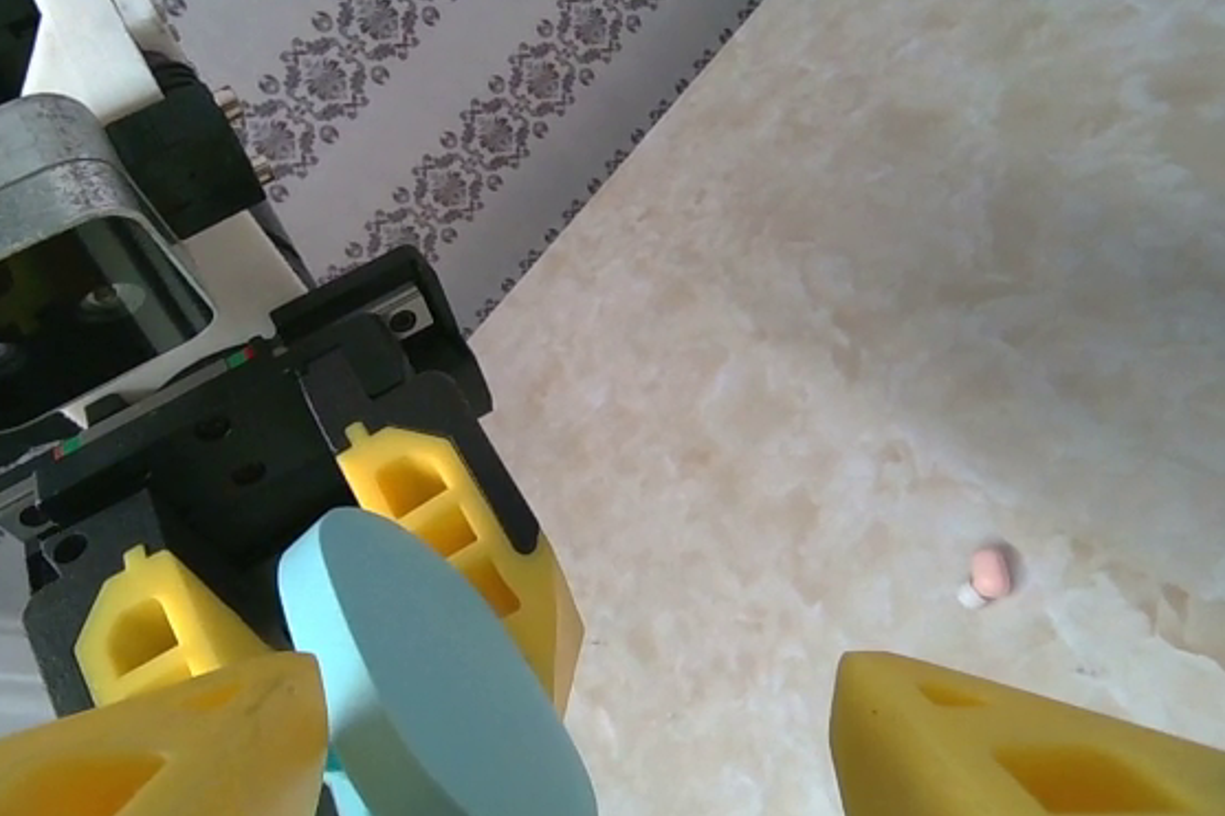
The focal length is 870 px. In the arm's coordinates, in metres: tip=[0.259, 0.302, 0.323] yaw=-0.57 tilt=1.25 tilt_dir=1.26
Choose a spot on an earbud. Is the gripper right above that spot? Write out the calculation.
Earbud: pixel (992, 570)
Where the gripper would land: below the picture
Offset right in the picture ≈ -0.003 m
Offset up in the picture ≈ 0.137 m
Picture right, in the arm's axes = (cos(yaw), sin(yaw)) = (cos(-0.57), sin(-0.57)) = (0.842, -0.540)
Picture up, in the arm's axes = (-sin(yaw), cos(yaw)) = (0.540, 0.842)
Move = offset right · picture right + offset up · picture up = -0.003 · (0.842, -0.540) + 0.137 · (0.540, 0.842) = (0.071, 0.117) m
Goal = tip + move = (0.259, 0.302) + (0.071, 0.117) = (0.330, 0.419) m
Length of the move = √(0.071² + 0.117²) = 0.137 m
Lined up (within 0.02 m)? 0.137 ≥ 0.02, so no
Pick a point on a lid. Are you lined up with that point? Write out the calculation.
Lid: pixel (432, 700)
Where the gripper would land: below the picture
Offset right in the picture ≈ -0.020 m
Offset up in the picture ≈ 0.003 m
Picture right, in the arm's axes = (cos(yaw), sin(yaw)) = (cos(-0.57), sin(-0.57)) = (0.842, -0.540)
Picture up, in the arm's axes = (-sin(yaw), cos(yaw)) = (0.540, 0.842)
Move = offset right · picture right + offset up · picture up = -0.020 · (0.842, -0.540) + 0.003 · (0.540, 0.842) = (-0.015, 0.013) m
Goal = tip + move = (0.259, 0.302) + (-0.015, 0.013) = (0.244, 0.315) m
Length of the move = √((-0.015)² + 0.013²) = 0.01985 m
Lined up (within 0.02 m)? 0.01985 < 0.02, so yes
